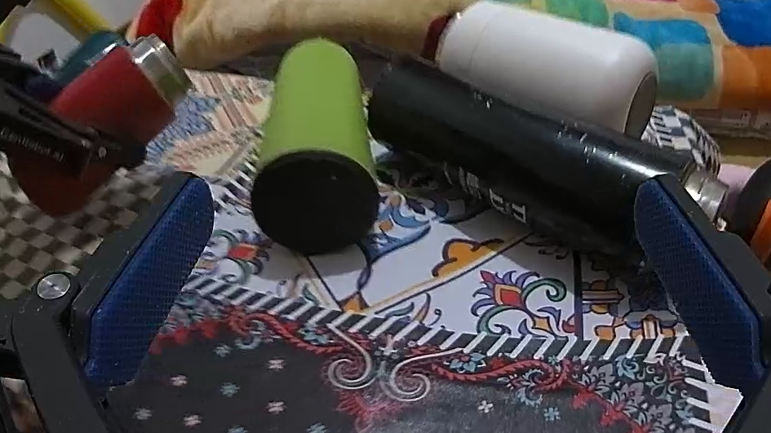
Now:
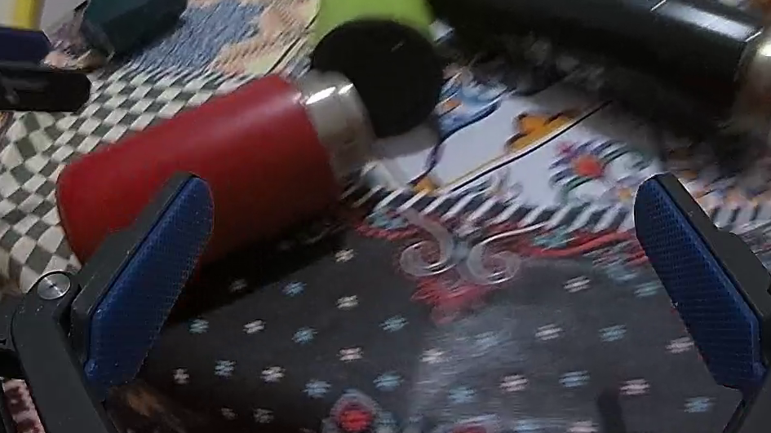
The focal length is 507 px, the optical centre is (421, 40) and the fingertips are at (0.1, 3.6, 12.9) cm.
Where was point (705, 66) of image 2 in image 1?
[624, 213]
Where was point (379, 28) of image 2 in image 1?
[316, 161]
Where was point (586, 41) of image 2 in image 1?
[515, 180]
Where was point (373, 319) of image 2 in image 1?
[298, 424]
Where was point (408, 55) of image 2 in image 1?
[342, 185]
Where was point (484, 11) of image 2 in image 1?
[421, 139]
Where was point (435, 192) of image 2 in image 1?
[362, 312]
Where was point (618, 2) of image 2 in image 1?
[550, 142]
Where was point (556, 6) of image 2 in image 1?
[491, 141]
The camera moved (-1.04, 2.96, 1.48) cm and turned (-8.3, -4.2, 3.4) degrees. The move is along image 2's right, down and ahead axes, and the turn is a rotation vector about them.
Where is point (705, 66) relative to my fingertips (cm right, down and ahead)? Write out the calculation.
Same point in image 1: (624, 213)
Lens distortion: too large to triangulate
Depth by eye ≈ 18.5 cm
Right of the camera ≈ 11.7 cm
Down from the camera ≈ 1.1 cm
Offset = (right, down, depth) - fingertips = (11.7, 1.1, 18.5) - (0.1, 3.6, 12.9) = (11.6, -2.5, 5.6) cm
Between the fingers? no
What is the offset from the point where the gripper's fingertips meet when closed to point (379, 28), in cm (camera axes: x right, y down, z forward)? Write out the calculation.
Same point in image 1: (316, 161)
Lens distortion: too large to triangulate
Depth by eye ≈ 22.0 cm
Right of the camera = (x - centre x) × depth / focal length = (379 - 421) × 22.0 / 507 = -1.8 cm
Down from the camera = (y - centre y) × depth / focal length = (28 - 40) × 22.0 / 507 = -0.5 cm
Offset = (right, down, depth) - fingertips = (-1.8, -0.5, 22.0) - (0.1, 3.6, 12.9) = (-1.9, -4.1, 9.1) cm
Between the fingers? no
